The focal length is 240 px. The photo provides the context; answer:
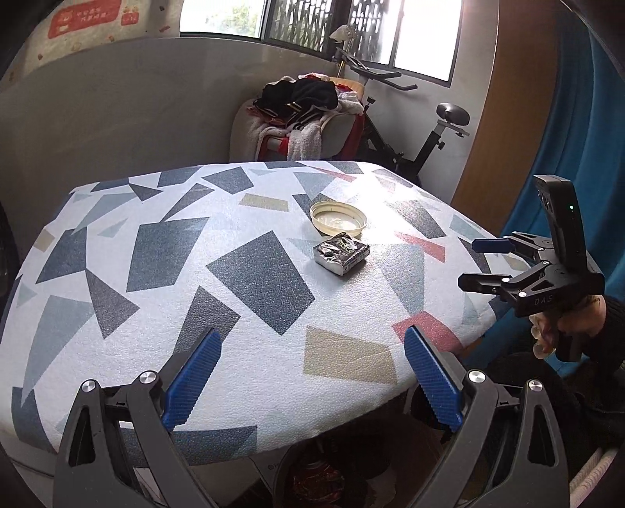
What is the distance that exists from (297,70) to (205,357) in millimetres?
1706

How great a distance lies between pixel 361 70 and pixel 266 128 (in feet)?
2.128

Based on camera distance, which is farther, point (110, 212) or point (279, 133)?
point (279, 133)

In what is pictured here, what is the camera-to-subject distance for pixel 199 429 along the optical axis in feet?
0.432

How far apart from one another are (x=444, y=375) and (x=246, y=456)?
6.08 inches

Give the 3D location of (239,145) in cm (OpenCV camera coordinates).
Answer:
(-38.0, -61.2, 114.3)

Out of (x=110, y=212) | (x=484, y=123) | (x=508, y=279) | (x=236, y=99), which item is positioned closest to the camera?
(x=508, y=279)

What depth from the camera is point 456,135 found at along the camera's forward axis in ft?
3.613

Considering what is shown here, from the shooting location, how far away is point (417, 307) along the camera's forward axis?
0.259 meters

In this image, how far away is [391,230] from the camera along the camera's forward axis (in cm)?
38.9

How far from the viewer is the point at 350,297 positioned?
0.852 ft

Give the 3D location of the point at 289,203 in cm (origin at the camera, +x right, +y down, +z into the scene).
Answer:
(-3.8, -9.9, 41.3)

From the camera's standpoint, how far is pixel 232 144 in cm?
117.4

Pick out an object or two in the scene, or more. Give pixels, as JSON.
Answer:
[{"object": "bin", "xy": [332, 476]}]

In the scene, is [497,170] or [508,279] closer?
[508,279]

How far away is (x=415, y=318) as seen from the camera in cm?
24.6

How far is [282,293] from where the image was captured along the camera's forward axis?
252mm

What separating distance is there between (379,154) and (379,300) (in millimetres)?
1289
